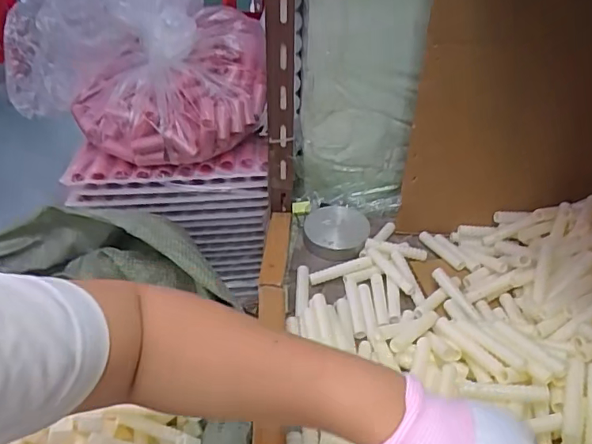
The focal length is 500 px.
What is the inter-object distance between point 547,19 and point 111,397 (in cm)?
60.6

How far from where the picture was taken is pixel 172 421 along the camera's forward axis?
0.576m

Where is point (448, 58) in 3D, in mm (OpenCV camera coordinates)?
(169, -180, 541)

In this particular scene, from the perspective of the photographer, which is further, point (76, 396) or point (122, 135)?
point (122, 135)

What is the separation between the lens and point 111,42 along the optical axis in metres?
0.748

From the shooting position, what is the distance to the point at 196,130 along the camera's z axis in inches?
27.42

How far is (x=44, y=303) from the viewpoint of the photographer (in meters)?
0.288

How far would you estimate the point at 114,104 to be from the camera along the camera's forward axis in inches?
27.58

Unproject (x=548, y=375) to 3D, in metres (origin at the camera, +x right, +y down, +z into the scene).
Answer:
(0.230, 0.141, 0.434)

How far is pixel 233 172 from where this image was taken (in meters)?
0.727

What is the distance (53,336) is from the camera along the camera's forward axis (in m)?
0.282

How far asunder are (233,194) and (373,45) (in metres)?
0.285

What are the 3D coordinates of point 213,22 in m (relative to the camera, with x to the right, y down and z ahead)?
(-0.129, -0.316, 0.807)

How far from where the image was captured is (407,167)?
0.630 meters

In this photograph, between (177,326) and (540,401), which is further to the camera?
(540,401)

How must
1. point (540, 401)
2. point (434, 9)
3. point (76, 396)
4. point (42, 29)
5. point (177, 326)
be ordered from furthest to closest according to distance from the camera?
point (42, 29)
point (434, 9)
point (540, 401)
point (177, 326)
point (76, 396)

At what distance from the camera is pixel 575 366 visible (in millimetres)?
440

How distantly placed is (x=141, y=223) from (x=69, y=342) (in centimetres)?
34.9

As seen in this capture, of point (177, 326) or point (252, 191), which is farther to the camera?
point (252, 191)

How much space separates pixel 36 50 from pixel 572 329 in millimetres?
828

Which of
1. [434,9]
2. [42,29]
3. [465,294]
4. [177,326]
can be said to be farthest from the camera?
[42,29]

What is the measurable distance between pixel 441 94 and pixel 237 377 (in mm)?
402
